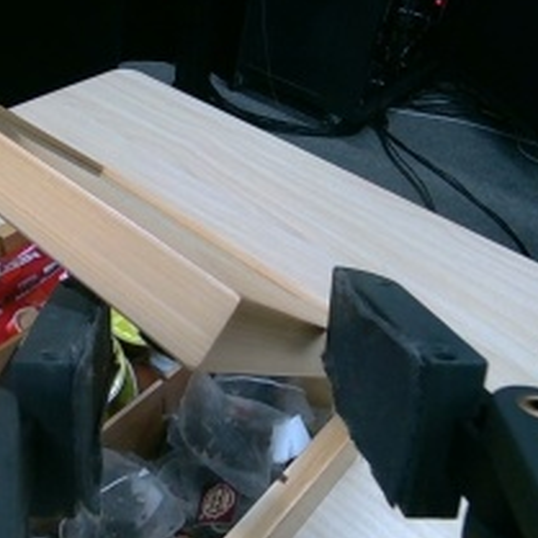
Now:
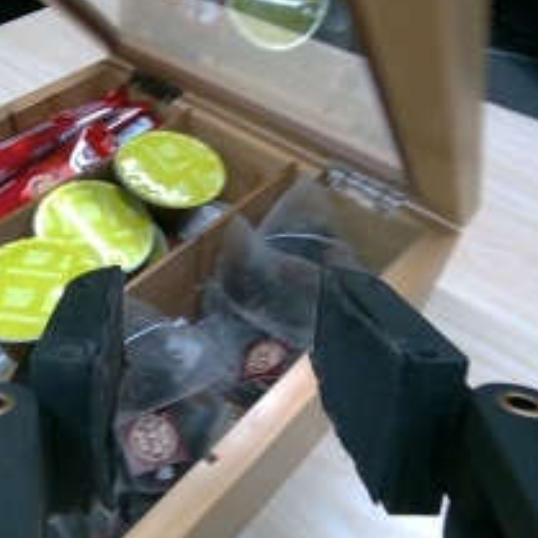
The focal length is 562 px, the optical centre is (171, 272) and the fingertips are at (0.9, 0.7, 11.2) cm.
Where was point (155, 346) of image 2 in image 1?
[122, 491]
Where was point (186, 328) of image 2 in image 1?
[149, 477]
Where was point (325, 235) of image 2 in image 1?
[276, 380]
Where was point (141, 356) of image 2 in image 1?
[109, 503]
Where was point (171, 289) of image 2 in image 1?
[139, 426]
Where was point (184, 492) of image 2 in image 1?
out of view
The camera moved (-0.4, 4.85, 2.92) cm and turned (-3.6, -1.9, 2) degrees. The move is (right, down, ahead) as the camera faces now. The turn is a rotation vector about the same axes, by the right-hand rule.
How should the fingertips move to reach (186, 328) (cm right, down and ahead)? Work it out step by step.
Match in image 1: (149, 477)
Lens distortion: small
With the camera's turn undone = (149, 477) rotated by (3.6, 1.9, -2) degrees = (174, 438)
Disparity in y = 438 - 328 = 110 px
Pixels from centre = 438 - 272 = 166 px
Depth = (focal length · move down - pixels from centre · move ahead) / disparity = (562 · 4.85 - 166 · 2.92) / 110 = (2725.7 - 484.72) / 110 = 2240.98 / 110 = 20.4 cm
Right of the camera = (x - centre x) · depth / focal length = (186 - 171) · 20.4 / 562 = 0.5 cm
Down from the camera = (y - centre y) · depth / focal length = (328 - 272) · 20.4 / 562 = 2.0 cm
Offset = (right, down, depth) - fingertips = (0.5, 2.0, 20.4) - (0.9, 0.7, 11.2) = (-0.4, 1.3, 9.2) cm
Is that point where the fingertips would close? no
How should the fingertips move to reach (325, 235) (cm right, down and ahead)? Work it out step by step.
Match in image 1: (276, 380)
Lens distortion: small
With the camera's turn undone = (276, 380) rotated by (3.6, 1.9, -2) degrees = (297, 340)
Disparity in y = 340 - 235 = 105 px
Pixels from centre = 340 - 272 = 68 px
Depth = (focal length · move down - pixels from centre · move ahead) / disparity = (562 · 4.85 - 68 · 2.92) / 105 = (2725.7 - 198.56) / 105 = 2527.14 / 105 = 24.1 cm
Right of the camera = (x - centre x) · depth / focal length = (325 - 171) · 24.1 / 562 = 6.6 cm
Down from the camera = (y - centre y) · depth / focal length = (235 - 272) · 24.1 / 562 = -1.6 cm
Offset = (right, down, depth) - fingertips = (6.6, -1.6, 24.1) - (0.9, 0.7, 11.2) = (5.7, -2.3, 12.9) cm
Is that point where the fingertips would close? no
